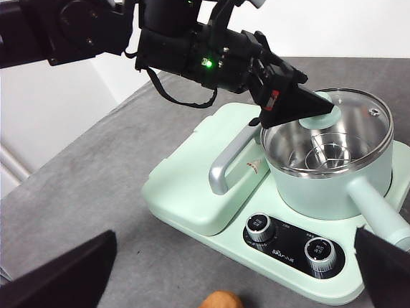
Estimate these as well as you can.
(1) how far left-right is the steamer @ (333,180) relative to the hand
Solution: right: 4.2 inches
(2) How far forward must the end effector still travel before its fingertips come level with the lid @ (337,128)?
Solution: ~11.2 inches
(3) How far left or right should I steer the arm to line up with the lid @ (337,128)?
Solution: right: 5.0 inches
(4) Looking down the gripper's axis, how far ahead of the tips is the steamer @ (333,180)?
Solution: ~8.6 inches
